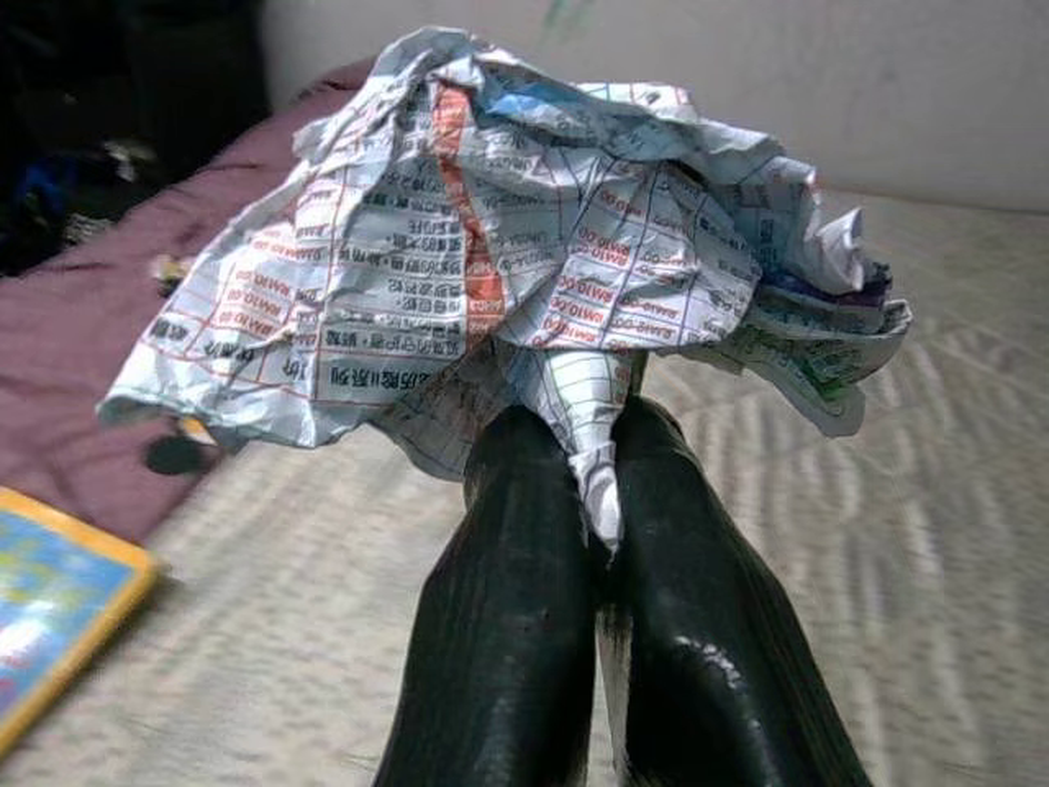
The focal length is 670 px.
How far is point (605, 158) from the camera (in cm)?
9.9
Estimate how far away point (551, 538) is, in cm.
6.2
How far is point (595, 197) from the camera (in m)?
0.098
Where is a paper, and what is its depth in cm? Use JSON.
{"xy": [494, 230], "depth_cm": 9.6}
